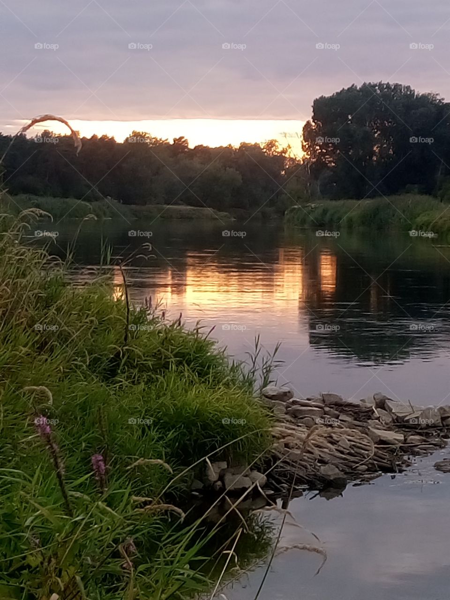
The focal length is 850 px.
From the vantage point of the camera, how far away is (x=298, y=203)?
42.6m

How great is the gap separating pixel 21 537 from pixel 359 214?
134 feet

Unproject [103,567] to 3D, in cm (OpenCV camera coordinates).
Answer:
(-49, 107, 340)

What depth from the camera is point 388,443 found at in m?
8.21

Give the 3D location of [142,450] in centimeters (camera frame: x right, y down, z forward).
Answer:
(-55, 101, 567)

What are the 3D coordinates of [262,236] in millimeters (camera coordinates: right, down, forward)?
(2104, -3559, 47969)

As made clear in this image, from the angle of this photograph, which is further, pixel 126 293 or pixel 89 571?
pixel 126 293

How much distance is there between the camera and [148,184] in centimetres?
2220

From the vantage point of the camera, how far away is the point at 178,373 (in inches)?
275

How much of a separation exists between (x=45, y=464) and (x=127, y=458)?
1051mm

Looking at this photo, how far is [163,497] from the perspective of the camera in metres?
6.13

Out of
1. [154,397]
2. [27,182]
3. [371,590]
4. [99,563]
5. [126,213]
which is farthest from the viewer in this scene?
[126,213]

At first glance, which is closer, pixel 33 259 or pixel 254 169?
pixel 33 259

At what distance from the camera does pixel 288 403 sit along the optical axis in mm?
9070

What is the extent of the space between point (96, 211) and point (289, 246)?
55.7 feet

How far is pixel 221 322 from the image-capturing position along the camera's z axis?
14180 mm

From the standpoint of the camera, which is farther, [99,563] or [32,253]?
[32,253]

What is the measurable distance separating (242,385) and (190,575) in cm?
365

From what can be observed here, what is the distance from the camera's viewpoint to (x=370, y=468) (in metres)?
7.64

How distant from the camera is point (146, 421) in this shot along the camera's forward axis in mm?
6031

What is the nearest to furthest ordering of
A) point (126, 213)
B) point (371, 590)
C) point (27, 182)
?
point (371, 590) < point (27, 182) < point (126, 213)

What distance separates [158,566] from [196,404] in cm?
283

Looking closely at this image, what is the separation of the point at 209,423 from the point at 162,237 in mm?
35918
